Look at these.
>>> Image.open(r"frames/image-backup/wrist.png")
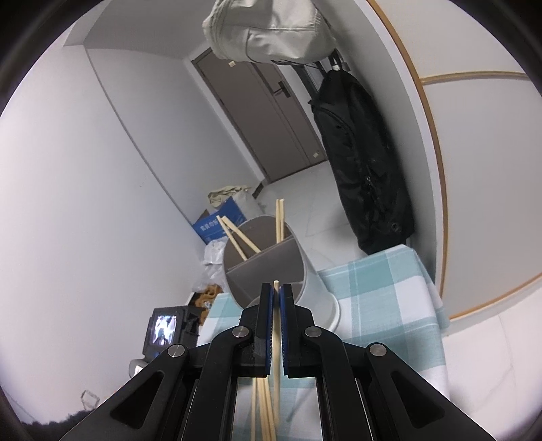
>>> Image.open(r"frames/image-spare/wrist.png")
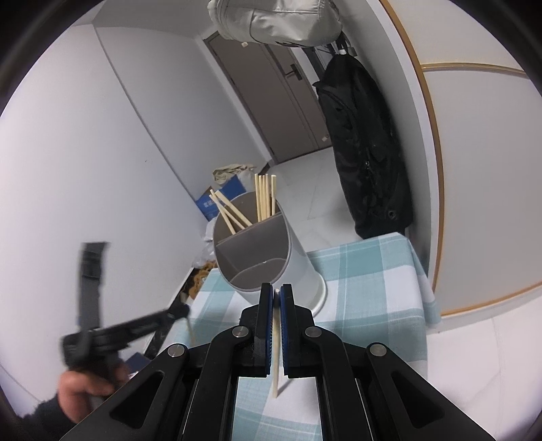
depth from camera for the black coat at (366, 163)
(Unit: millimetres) 353 mm
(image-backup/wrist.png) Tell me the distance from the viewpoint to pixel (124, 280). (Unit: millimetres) 886 mm
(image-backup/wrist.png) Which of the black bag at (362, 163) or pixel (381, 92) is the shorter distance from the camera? Pixel (381, 92)
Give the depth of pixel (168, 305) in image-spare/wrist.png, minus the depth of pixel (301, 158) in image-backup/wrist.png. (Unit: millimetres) -1303 mm
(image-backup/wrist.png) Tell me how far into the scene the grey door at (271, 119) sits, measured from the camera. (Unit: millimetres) 2150 mm
